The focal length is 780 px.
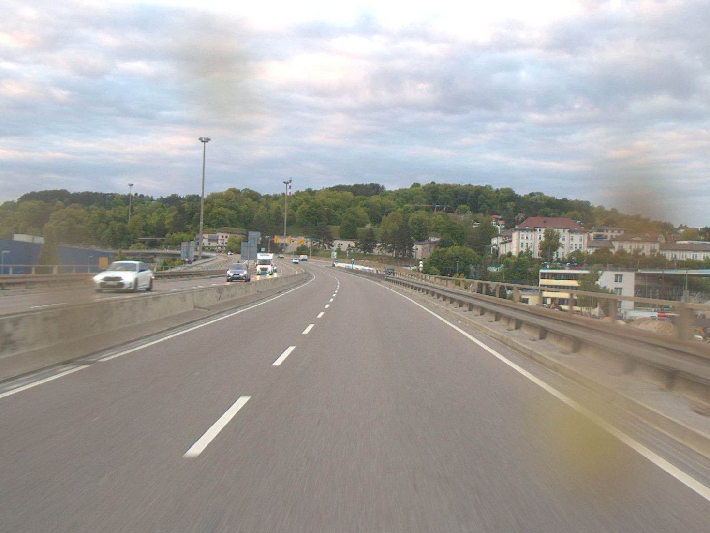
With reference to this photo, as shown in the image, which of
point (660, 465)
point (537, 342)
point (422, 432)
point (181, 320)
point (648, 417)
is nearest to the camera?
point (660, 465)

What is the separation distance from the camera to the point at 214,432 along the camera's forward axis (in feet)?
24.0

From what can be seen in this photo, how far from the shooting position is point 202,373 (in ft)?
37.3

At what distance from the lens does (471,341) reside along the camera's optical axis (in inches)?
646

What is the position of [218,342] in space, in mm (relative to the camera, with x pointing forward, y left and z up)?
(16043, 2769, -1467)

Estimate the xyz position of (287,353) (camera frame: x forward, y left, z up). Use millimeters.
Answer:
(14063, 1208, -1478)

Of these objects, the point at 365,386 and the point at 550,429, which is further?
the point at 365,386

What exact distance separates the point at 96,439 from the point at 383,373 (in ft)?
16.5

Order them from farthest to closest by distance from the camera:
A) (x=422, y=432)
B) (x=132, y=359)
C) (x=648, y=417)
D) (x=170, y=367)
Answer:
(x=132, y=359) → (x=170, y=367) → (x=648, y=417) → (x=422, y=432)

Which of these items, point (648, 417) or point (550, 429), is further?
point (648, 417)

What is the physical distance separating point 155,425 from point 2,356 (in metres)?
5.30

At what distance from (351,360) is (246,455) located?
6.39m

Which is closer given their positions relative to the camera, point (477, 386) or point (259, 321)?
point (477, 386)

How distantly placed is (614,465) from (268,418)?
3475 mm

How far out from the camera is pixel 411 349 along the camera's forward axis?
48.4 ft

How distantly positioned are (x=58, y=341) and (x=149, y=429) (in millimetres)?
7208

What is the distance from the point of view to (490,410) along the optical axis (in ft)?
27.4

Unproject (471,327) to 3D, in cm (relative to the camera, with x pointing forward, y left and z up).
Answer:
(1986, -297, -150)

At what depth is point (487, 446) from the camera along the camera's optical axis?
6.65m

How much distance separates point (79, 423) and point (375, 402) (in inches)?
126

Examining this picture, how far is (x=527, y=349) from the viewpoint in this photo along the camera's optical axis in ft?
45.8

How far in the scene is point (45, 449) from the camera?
6.57 meters

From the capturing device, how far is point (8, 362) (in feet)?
37.8
